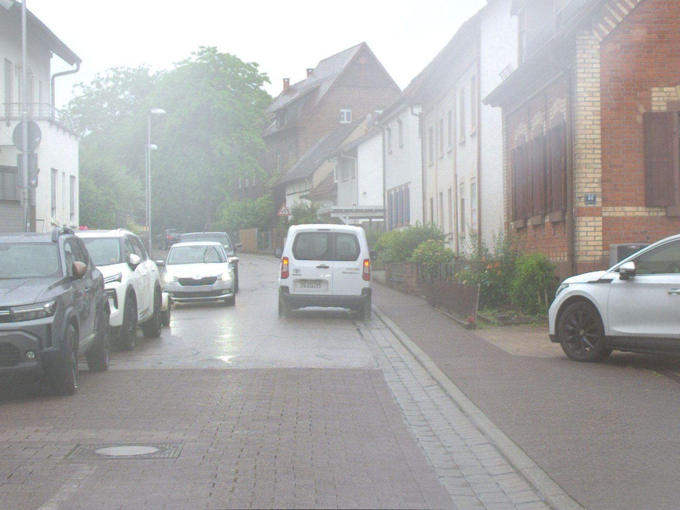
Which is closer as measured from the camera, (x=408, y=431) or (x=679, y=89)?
(x=408, y=431)

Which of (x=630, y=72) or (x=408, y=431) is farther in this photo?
(x=630, y=72)

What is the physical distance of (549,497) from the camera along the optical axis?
8634 millimetres

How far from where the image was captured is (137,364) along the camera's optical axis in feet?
59.5

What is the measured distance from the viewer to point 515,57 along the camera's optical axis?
1439 inches

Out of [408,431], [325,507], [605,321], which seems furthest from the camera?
[605,321]

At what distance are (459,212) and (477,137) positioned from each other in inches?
174

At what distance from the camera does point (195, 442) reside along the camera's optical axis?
11371mm

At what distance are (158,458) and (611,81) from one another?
15.3 metres

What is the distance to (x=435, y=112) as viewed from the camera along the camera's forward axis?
53.1 m

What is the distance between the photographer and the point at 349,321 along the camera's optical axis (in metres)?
27.4

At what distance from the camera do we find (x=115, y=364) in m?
16.6

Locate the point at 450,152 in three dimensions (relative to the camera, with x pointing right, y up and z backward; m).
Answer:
(3.72, 3.42, -48.94)

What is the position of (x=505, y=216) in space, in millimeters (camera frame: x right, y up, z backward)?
(4150, 966, -36539)

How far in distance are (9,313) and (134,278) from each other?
6.28 metres

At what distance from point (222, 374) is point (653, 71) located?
34.9ft

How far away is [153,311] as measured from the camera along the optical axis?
2074 centimetres

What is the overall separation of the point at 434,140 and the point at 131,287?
136 ft

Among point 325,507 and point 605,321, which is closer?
point 325,507

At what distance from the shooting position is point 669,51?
78.3ft

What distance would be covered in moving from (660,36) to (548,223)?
5.37 m

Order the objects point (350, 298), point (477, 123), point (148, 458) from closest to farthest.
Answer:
point (148, 458), point (350, 298), point (477, 123)

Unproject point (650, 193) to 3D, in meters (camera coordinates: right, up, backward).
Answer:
(5.05, 1.00, -23.83)
